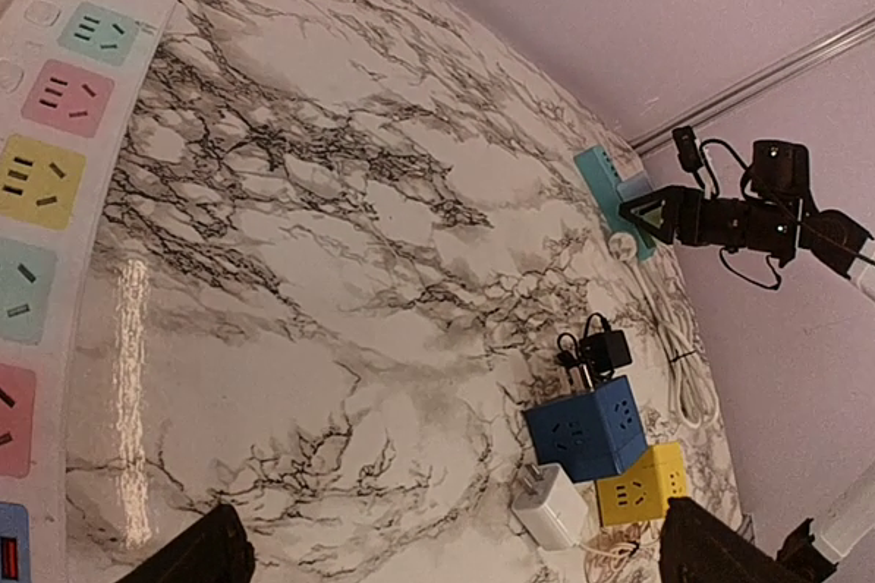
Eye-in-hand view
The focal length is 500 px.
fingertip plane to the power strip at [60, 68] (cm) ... 10.8
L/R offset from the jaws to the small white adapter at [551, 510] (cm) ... right: 6.1
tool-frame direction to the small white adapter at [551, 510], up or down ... down
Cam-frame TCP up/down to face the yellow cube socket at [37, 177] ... up
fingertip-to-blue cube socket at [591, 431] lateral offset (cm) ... right: 9.0
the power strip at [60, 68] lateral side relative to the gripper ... left
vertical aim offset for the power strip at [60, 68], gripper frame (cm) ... up: 10.5
